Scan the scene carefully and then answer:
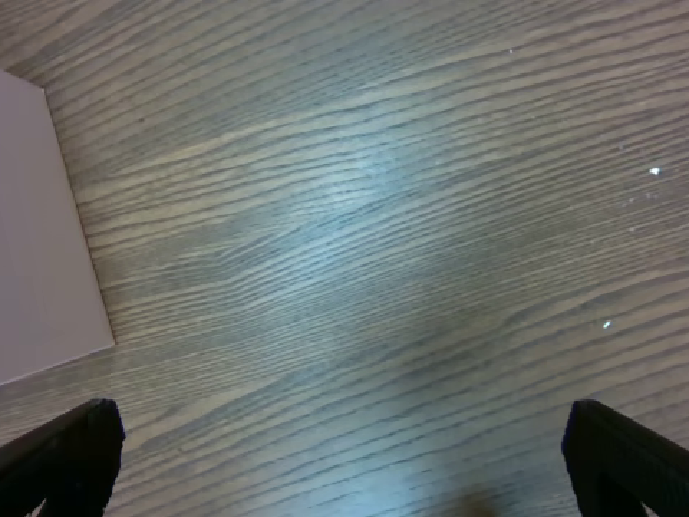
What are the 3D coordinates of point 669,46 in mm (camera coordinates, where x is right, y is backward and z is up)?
(196, -281, 128)

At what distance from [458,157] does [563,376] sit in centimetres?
15.1

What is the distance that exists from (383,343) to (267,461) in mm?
111

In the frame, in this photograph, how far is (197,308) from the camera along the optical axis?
1.017 feet

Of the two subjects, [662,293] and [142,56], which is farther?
[142,56]

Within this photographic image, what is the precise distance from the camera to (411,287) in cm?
29.7

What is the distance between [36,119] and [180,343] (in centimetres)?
17.6

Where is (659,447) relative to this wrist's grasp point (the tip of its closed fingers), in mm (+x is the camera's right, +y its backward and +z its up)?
(50, 24, 6)

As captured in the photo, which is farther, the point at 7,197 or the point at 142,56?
the point at 142,56

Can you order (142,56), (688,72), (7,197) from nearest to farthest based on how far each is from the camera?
(7,197) → (688,72) → (142,56)

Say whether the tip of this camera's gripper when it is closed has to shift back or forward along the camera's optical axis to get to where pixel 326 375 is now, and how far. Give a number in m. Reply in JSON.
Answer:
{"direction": "forward", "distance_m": 0.208}

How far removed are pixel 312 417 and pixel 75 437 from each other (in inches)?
9.34

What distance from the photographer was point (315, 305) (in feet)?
0.993

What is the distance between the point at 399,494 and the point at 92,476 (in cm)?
25.6

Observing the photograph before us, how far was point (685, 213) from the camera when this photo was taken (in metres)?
0.282

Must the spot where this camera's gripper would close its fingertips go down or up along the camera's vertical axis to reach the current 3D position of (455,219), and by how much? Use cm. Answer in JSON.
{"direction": "up", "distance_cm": 5.9}

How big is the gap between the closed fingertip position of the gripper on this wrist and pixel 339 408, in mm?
217

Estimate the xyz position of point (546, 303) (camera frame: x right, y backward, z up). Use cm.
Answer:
(12.5, -29.0, -2.8)

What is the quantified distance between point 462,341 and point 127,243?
0.232m

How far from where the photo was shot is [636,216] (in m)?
0.284

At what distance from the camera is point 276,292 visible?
30.5 centimetres

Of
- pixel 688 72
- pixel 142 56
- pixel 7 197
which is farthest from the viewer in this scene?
pixel 142 56

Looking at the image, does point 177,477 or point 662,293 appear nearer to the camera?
point 662,293

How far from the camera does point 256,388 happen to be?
307mm

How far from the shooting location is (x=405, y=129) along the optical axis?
0.971 ft

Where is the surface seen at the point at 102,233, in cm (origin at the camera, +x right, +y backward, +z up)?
(-16.6, -31.5, 1.7)

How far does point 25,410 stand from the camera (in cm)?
32.2
